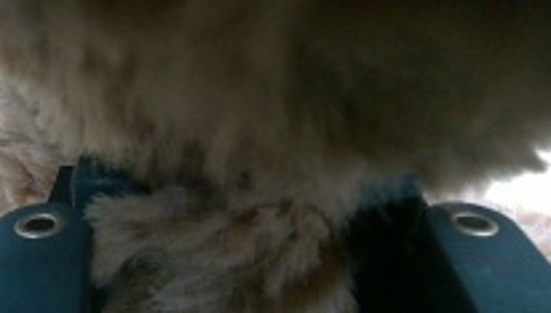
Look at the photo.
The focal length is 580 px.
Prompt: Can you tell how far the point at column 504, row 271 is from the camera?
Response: 7.2 cm

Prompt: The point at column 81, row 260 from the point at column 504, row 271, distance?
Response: 5.0 cm

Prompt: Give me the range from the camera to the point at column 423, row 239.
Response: 8.1 cm

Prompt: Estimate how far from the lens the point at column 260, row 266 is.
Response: 8.3 cm

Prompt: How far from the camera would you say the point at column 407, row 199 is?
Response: 8.9 cm

